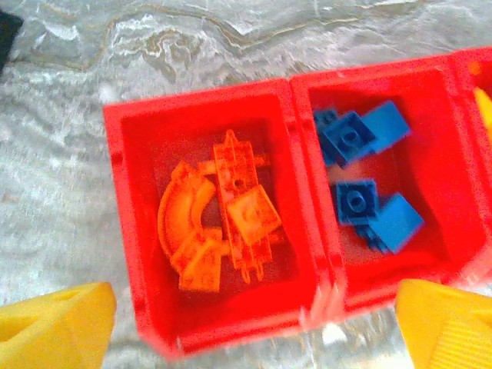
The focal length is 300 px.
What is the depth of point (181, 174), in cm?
24.0
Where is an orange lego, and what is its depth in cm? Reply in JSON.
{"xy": [251, 211], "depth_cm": 23.0}
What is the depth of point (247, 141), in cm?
24.8
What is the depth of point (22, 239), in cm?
24.6
